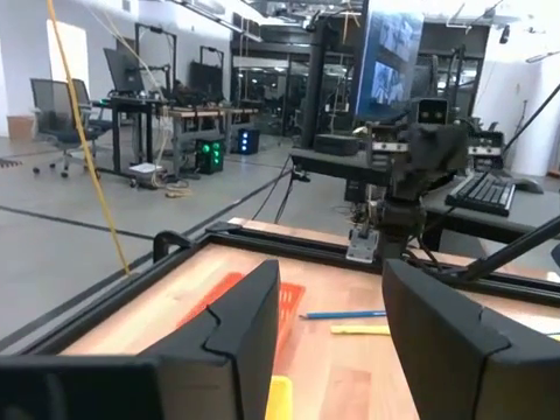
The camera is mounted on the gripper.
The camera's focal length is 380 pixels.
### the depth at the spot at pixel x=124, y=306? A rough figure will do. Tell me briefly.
Along the camera's viewing axis, the spot at pixel x=124, y=306 is 54 centimetres out.

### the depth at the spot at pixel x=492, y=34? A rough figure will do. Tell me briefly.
Along the camera's viewing axis, the spot at pixel x=492, y=34 is 506 centimetres out.

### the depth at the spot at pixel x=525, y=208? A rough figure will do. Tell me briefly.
Along the camera's viewing axis, the spot at pixel x=525, y=208 is 101 centimetres out.

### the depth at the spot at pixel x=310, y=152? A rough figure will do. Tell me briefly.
Along the camera's viewing axis, the spot at pixel x=310, y=152 is 120 centimetres out.

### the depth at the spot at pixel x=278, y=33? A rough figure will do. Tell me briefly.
Along the camera's viewing axis, the spot at pixel x=278, y=33 is 561 centimetres out.

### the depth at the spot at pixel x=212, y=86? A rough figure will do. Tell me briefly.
Along the camera's viewing axis, the spot at pixel x=212, y=86 is 565 centimetres out.

